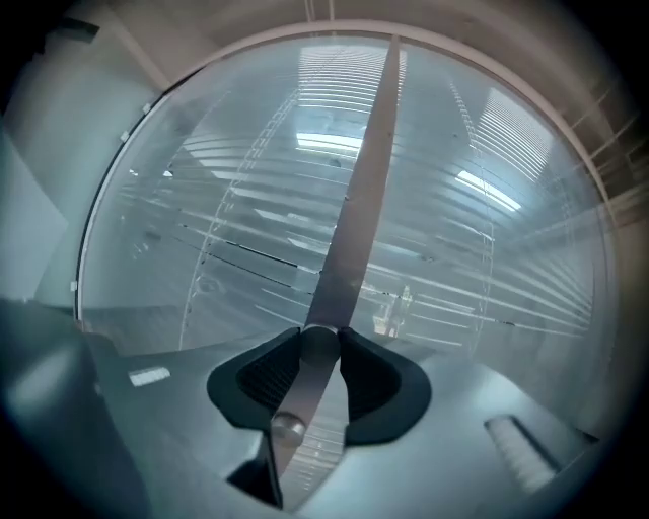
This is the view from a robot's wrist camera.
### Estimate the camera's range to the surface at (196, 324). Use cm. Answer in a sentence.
The depth of the surface at (196, 324) is 16.3 cm.

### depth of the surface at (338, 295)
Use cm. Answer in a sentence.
The depth of the surface at (338, 295) is 10.6 cm.

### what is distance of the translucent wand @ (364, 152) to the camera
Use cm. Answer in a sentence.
The camera is separated from the translucent wand @ (364, 152) by 12.1 cm.

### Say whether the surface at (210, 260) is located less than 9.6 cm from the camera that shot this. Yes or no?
No.

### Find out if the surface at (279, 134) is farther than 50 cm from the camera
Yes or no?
No.

